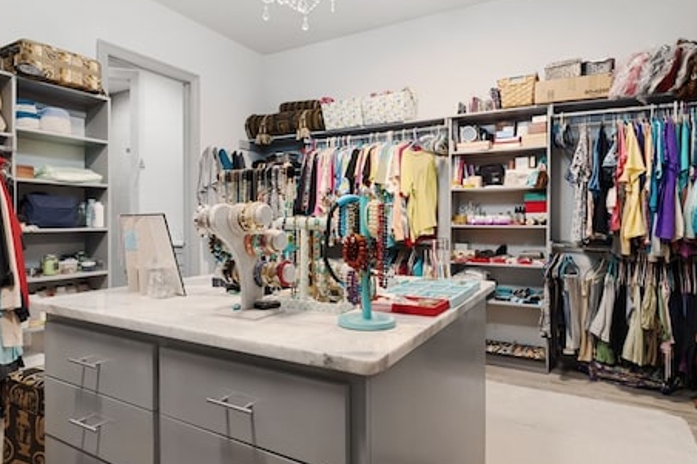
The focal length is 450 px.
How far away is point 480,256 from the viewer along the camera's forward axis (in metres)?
3.94

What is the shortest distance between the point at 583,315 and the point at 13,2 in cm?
462

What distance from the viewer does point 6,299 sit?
8.11 ft

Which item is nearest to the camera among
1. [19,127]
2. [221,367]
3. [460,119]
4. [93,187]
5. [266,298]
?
[221,367]

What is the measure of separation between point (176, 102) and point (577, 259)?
13.9 feet

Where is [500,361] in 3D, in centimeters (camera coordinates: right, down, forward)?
(128, 109, 393)

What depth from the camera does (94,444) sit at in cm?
139

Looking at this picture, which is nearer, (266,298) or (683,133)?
(266,298)

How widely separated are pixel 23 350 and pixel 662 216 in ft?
14.2

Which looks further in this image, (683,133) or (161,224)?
(683,133)

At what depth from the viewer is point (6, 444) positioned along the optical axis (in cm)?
176

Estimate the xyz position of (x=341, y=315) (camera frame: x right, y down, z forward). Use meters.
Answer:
(-0.02, 0.24, 1.31)

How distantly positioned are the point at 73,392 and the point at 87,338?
197 mm

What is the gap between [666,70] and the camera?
3.11m

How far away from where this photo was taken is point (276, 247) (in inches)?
54.3

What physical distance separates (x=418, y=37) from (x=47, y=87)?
319cm

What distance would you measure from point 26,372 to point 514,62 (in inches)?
160

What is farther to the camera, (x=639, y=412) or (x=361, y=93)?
(x=361, y=93)

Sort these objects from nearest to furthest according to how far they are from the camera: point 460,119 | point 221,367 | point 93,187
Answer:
point 221,367 → point 93,187 → point 460,119

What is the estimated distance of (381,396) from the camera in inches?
40.5

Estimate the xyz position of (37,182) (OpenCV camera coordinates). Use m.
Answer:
(-2.06, -0.33, 2.92)

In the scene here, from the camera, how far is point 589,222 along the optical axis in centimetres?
340

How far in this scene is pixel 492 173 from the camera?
3920 mm
